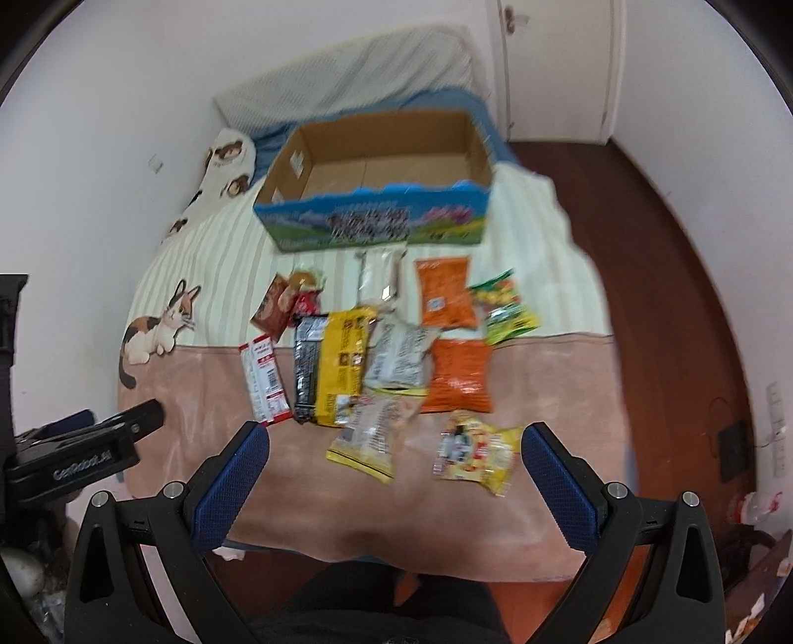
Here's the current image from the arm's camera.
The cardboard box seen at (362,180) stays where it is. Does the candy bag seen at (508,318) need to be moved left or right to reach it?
left
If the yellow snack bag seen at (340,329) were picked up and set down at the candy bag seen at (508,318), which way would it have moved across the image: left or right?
right
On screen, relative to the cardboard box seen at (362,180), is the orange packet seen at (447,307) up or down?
down
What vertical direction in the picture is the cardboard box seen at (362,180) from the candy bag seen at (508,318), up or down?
up
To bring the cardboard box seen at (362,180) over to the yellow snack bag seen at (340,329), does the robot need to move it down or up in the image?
down
